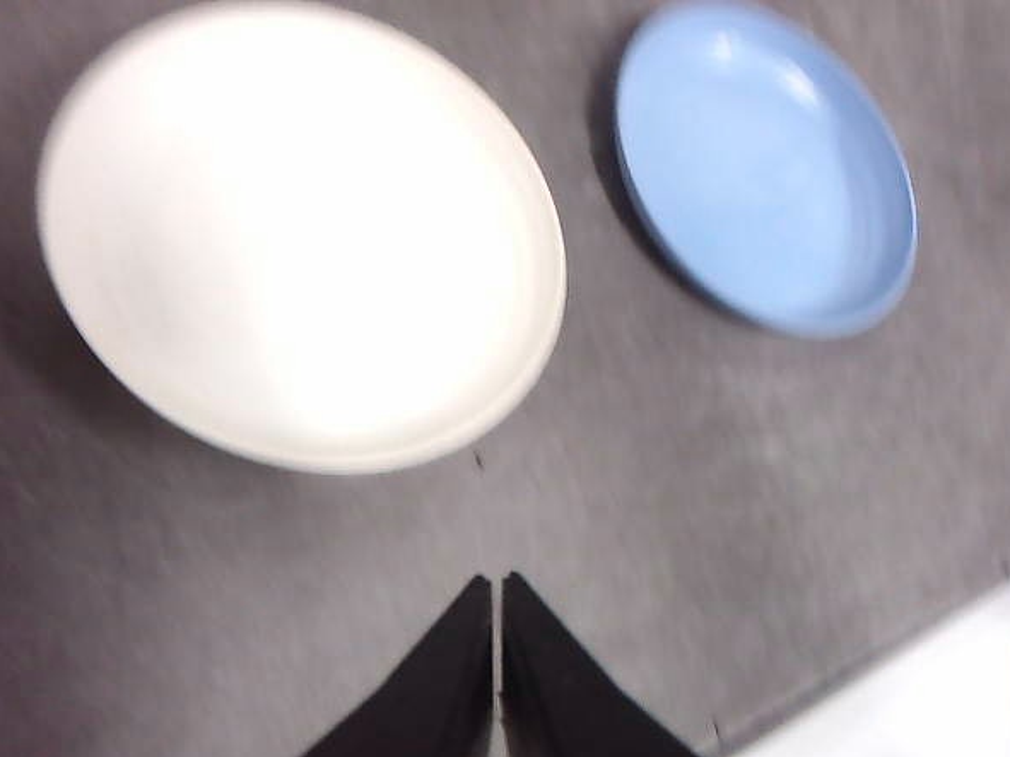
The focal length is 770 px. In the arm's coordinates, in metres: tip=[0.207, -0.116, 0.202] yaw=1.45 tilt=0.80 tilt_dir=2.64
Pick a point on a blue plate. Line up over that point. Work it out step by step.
Blue plate: at (764, 166)
Where the gripper would land: (320, 666)
Offset right in the image ~ 0.230 m
Offset up in the image ~ 0.279 m
Image right, in the arm's axes = (cos(yaw), sin(yaw)) = (cos(1.45), sin(1.45)) = (0.121, 0.993)
Image up, in the arm's axes = (-sin(yaw), cos(yaw)) = (-0.993, 0.121)
Move = offset right * image right + offset up * image up = 0.230 * (0.121, 0.993) + 0.279 * (-0.993, 0.121) = (-0.249, 0.262) m
Goal = tip + move = (0.207, -0.116) + (-0.249, 0.262) = (-0.042, 0.146) m
Length of the move = sqrt((-0.249)**2 + 0.262**2) = 0.361 m
Already lined up (within 0.02 m)? 0.361 >= 0.02, so no
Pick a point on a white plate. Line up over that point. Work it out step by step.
White plate: at (301, 231)
Where the gripper would land: (320, 666)
Offset right in the image ~ -0.024 m
Offset up in the image ~ 0.172 m
Image right, in the arm's axes = (cos(yaw), sin(yaw)) = (cos(1.45), sin(1.45)) = (0.121, 0.993)
Image up, in the arm's axes = (-sin(yaw), cos(yaw)) = (-0.993, 0.121)
Move = offset right * image right + offset up * image up = -0.024 * (0.121, 0.993) + 0.172 * (-0.993, 0.121) = (-0.174, -0.003) m
Goal = tip + move = (0.207, -0.116) + (-0.174, -0.003) = (0.033, -0.119) m
Length of the move = sqrt((-0.174)**2 + (-0.003)**2) = 0.174 m
Already lined up (within 0.02 m)? 0.174 >= 0.02, so no
